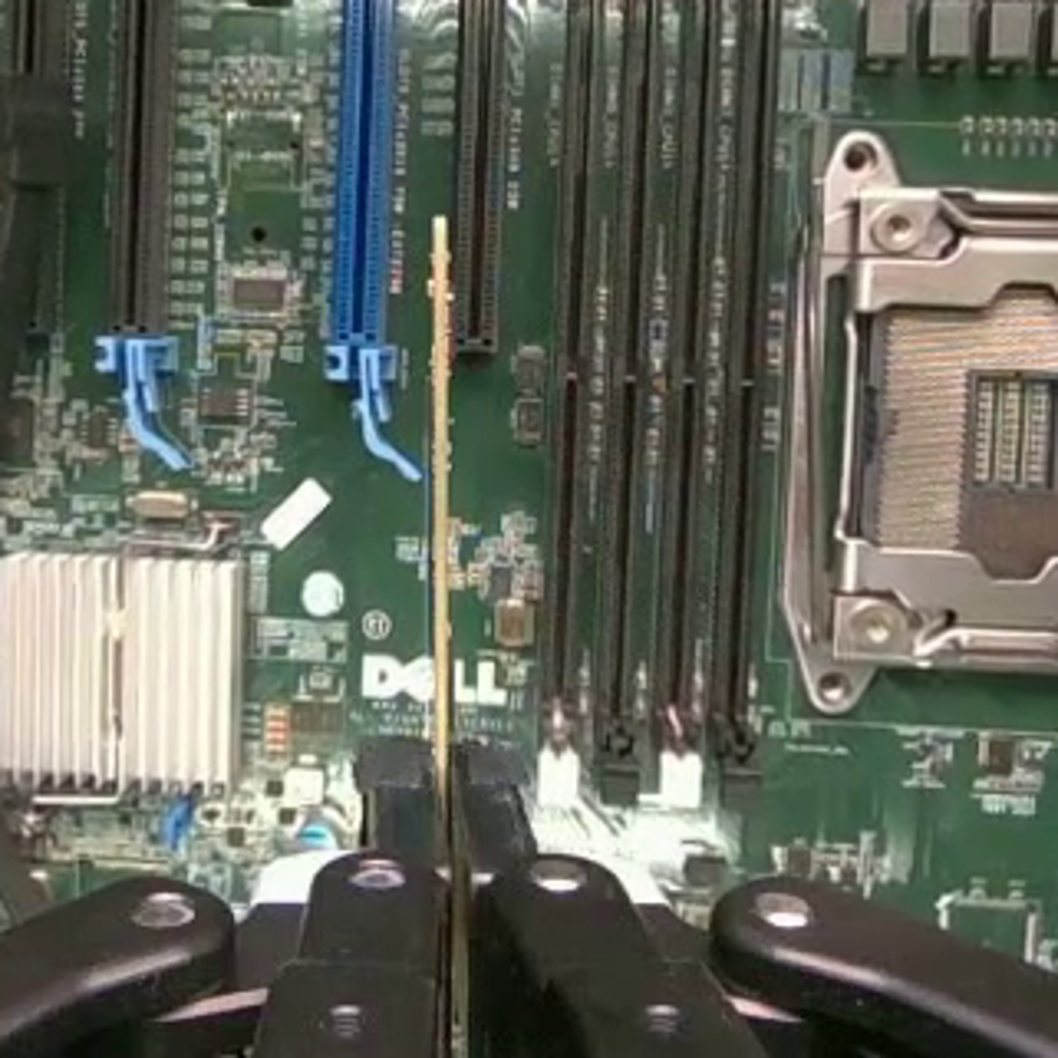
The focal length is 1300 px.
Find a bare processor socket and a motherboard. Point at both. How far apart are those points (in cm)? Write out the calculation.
Bare processor socket: at (1023, 443), depth ≈ 22.7 cm
Motherboard: at (281, 238), depth ≈ 23.9 cm
Offset in the image plane ≈ 13.6 cm
Depth offset = 23.9 - 22.7 = 1.2 cm
Total distance = sqrt(offset in the image plane^2 + depth offset^2) = sqrt(13.6^2 + 1.2^2) = 13.7 cm
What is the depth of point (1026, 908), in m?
0.231
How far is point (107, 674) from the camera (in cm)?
23.6
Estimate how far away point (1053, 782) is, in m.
0.230
